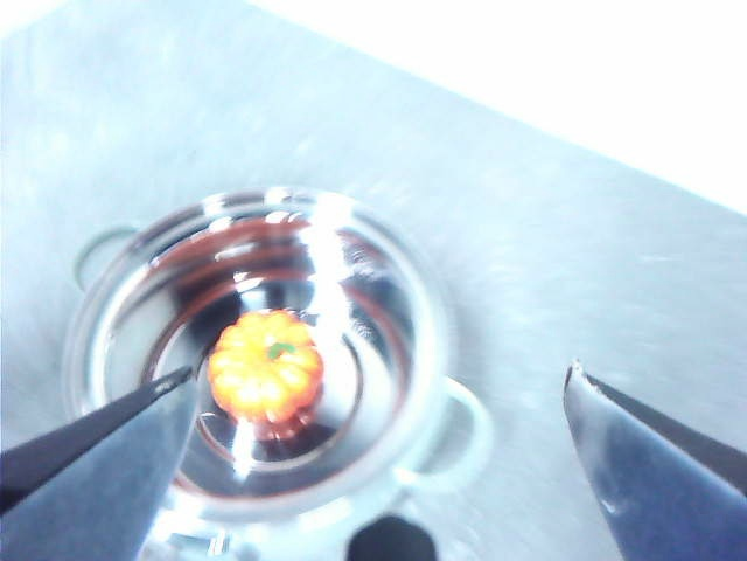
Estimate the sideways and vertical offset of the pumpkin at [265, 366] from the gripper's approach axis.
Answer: Go 0.078 m left and 0.110 m down.
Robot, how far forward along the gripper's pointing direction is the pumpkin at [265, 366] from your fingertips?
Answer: Something like 0.193 m.
